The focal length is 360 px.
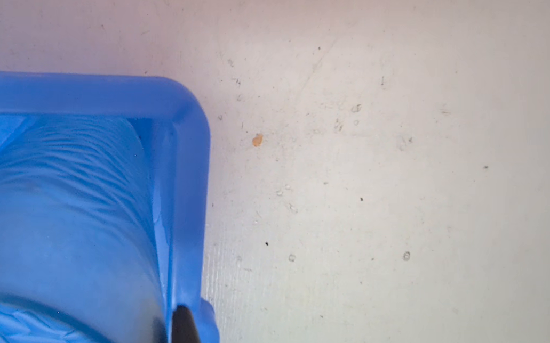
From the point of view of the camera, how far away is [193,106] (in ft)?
0.363

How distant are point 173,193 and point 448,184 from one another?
0.695ft

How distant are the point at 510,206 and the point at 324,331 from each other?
0.144 metres

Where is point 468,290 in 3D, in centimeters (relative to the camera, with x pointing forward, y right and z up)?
(30.3, 12.1, -7.2)

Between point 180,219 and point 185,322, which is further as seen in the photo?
point 180,219

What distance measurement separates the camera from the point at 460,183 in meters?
0.279

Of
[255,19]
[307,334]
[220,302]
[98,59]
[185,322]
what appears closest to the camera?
[185,322]

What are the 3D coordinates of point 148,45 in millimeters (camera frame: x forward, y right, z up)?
(186, -70, 66)

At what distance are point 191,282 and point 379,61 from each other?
174 mm

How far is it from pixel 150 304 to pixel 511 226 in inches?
10.98

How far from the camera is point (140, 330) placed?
7.4 cm

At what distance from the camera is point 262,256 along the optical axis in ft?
0.804

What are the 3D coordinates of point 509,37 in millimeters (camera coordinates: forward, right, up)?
(264, 136, 80)

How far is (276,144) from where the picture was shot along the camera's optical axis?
0.229 m

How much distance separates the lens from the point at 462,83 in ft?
0.857

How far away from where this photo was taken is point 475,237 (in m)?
0.294

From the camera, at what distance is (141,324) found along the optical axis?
2.95 inches

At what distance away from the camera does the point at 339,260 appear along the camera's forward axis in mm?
264

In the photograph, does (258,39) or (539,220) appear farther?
(539,220)

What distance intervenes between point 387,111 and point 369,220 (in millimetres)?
67

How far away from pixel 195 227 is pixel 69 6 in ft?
0.453

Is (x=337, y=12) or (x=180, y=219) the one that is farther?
(x=337, y=12)

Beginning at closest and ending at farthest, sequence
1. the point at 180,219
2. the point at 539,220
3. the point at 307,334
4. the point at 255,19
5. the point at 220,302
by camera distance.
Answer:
the point at 180,219
the point at 255,19
the point at 220,302
the point at 307,334
the point at 539,220
